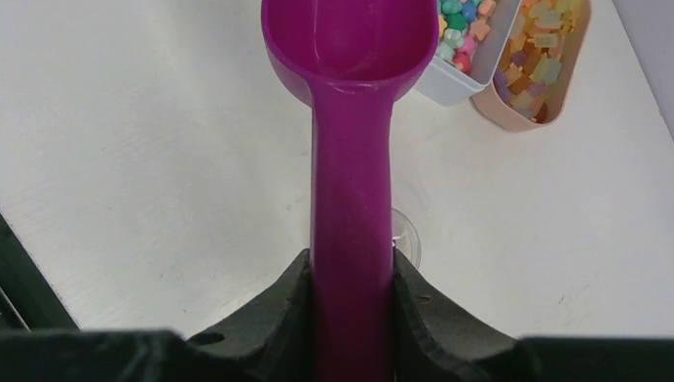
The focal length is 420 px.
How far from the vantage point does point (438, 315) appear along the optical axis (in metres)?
0.087

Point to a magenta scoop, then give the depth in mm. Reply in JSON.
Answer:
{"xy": [350, 29], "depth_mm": 139}

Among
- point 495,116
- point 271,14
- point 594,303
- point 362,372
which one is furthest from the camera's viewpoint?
point 594,303

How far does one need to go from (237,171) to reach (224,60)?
0.100m

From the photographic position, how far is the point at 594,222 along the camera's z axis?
1.640 ft

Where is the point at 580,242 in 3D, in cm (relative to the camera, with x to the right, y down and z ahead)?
(29.6, 6.2, 49.1)

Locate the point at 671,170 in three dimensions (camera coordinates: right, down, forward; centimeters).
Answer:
(45.5, -2.9, 54.7)

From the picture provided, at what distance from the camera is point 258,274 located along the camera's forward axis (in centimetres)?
37.9

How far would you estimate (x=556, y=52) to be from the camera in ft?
1.547

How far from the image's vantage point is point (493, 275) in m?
0.451

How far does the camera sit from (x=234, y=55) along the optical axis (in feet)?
1.280

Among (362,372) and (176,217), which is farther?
(176,217)

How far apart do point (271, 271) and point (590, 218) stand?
391 mm

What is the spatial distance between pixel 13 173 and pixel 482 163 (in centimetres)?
42.9

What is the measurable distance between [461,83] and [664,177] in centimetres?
36.6

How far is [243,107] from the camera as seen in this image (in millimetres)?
389

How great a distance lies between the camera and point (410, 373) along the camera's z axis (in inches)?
3.10

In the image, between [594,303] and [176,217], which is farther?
[594,303]
